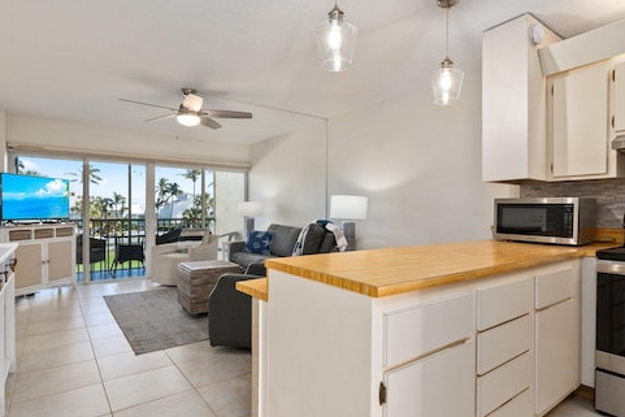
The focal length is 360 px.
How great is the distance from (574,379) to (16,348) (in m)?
4.04

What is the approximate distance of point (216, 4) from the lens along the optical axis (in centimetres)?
232

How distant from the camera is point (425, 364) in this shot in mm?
1215

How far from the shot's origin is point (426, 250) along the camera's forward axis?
6.72 ft

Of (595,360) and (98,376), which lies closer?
(595,360)

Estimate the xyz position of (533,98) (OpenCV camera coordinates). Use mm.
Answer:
(1510, -754, 2476)

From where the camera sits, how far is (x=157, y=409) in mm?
2097

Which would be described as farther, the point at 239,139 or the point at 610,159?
the point at 239,139

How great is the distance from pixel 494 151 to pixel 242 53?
2141mm

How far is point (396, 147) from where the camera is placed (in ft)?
14.0

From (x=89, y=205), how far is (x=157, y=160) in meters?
1.25

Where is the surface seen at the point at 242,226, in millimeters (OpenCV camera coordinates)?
(-1371, 358, 7120)

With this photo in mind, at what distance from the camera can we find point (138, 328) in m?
3.50

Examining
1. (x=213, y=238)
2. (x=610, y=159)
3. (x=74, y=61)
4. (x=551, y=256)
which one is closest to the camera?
(x=551, y=256)

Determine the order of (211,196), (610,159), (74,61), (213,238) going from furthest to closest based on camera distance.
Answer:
(211,196)
(213,238)
(74,61)
(610,159)

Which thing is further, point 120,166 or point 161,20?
point 120,166

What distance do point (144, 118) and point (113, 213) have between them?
5.78 ft

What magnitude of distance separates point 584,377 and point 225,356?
2411 mm

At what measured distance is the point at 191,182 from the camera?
6.66m

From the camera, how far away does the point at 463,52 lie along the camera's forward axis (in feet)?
9.81

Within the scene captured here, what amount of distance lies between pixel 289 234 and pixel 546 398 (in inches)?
149

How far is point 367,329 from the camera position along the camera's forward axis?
1092 millimetres

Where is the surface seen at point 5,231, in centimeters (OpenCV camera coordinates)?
(-357, 27, 427)
